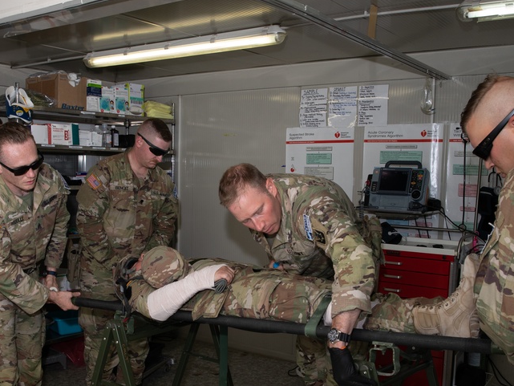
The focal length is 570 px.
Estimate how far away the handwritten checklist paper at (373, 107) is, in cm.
426.6
